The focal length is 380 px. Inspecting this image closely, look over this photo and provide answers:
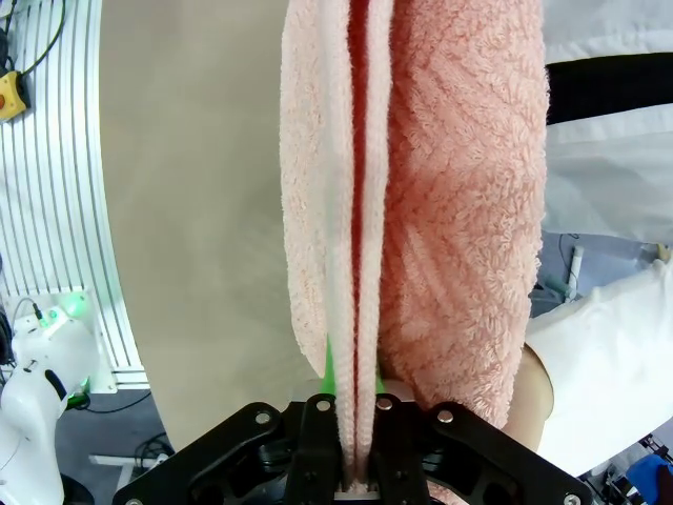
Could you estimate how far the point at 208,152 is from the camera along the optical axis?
47.9 cm

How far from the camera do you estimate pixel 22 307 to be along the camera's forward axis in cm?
59.4

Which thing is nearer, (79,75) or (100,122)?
(100,122)

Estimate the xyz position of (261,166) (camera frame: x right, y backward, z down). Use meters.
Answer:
(-0.106, -0.500, -0.126)

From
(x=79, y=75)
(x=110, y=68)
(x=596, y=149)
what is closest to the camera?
(x=596, y=149)

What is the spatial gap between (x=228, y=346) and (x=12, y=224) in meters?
0.524

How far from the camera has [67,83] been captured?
509 mm

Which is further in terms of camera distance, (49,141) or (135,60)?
(49,141)

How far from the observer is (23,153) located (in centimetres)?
52.3

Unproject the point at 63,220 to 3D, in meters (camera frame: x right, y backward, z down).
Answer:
(-0.518, -0.580, -0.073)

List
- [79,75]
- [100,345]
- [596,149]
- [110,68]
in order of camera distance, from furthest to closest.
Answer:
[100,345] → [79,75] → [110,68] → [596,149]

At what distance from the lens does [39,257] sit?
0.586 metres

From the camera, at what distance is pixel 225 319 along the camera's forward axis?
557 mm

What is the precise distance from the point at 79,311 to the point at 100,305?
51mm

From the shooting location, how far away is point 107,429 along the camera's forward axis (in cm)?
162.7

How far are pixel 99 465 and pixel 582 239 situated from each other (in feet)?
9.923

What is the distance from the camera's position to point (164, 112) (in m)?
0.450

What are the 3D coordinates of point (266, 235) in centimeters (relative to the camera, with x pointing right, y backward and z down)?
(-10.2, -53.1, -3.4)

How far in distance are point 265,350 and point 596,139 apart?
56.5cm

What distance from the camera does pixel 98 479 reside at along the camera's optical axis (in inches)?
67.24

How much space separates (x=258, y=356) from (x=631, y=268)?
2380mm

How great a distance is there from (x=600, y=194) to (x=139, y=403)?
1.982 metres
